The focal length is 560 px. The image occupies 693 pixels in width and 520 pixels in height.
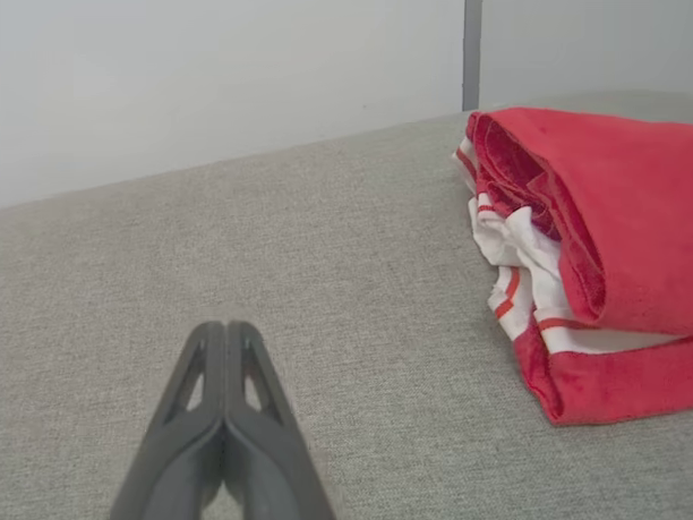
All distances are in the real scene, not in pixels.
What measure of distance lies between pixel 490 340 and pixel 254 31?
1.390 feet

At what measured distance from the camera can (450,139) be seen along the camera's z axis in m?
0.408

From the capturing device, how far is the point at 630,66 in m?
0.679

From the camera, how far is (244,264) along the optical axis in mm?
299

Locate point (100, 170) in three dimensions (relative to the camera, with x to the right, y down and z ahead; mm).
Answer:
(-275, -101, 587)

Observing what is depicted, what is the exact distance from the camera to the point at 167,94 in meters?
0.560

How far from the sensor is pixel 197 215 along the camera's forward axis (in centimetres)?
34.8

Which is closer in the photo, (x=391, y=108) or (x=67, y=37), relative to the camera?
(x=67, y=37)

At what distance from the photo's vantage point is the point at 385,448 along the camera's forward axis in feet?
0.693

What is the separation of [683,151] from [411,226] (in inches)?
4.72

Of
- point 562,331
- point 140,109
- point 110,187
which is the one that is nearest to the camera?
point 562,331

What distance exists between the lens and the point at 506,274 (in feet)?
0.879

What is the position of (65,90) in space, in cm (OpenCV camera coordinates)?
(-29.0, -17.8, 53.1)

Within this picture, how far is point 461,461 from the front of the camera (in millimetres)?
207

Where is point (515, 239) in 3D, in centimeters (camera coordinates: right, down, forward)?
(6.9, -0.9, 25.8)

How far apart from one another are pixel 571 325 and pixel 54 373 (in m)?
0.218

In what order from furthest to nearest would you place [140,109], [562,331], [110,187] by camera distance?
1. [140,109]
2. [110,187]
3. [562,331]

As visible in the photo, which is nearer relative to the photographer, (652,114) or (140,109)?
(652,114)

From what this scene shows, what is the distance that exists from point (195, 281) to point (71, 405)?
0.296ft

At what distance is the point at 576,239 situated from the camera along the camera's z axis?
0.771ft

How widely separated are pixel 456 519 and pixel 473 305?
9.9cm

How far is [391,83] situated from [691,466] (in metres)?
0.483

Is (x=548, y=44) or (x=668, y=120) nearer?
(x=668, y=120)
